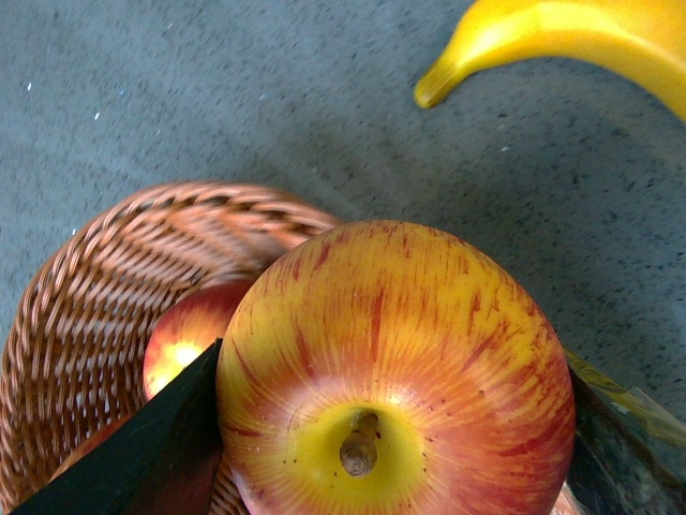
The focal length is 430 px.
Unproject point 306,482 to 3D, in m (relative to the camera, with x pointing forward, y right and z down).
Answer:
(0.076, -0.006, 0.039)

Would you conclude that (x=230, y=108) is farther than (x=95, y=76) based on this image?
No

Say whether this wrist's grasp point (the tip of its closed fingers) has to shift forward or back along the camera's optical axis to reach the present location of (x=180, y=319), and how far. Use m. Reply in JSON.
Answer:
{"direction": "forward", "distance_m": 0.074}

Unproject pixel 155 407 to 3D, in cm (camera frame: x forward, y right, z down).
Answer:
(7.3, -3.2, 2.5)

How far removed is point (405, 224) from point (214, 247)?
6.13 inches

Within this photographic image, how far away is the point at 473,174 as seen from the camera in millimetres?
223

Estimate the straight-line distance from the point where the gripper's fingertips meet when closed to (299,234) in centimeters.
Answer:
8.1

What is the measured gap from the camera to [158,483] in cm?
6.5

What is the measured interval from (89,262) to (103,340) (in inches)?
2.19

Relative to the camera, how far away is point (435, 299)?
0.233 feet

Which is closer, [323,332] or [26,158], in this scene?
[323,332]

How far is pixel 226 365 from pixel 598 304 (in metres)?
0.18

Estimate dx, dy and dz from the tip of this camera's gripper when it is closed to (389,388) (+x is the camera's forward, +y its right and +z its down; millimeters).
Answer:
(-32, -1, -1)

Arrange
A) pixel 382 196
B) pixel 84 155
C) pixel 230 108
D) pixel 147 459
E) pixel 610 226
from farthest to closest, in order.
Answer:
1. pixel 84 155
2. pixel 230 108
3. pixel 382 196
4. pixel 610 226
5. pixel 147 459

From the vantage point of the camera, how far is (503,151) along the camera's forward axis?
22.0 cm

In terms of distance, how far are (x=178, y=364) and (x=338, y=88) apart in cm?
17.6

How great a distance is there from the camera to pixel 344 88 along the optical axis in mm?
250

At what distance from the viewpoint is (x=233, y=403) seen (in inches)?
3.10

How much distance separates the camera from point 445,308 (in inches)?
2.77

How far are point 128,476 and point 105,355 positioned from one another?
0.21 m

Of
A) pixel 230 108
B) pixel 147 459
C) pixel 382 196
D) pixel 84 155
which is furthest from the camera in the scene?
pixel 84 155

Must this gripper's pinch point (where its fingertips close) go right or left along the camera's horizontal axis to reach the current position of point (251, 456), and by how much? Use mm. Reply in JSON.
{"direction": "left", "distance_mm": 26}

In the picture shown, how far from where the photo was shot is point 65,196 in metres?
0.31

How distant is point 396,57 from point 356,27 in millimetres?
33

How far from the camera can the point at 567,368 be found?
78 mm

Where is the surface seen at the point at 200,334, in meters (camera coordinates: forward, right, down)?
(0.168, -0.055, 0.028)

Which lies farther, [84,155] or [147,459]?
[84,155]
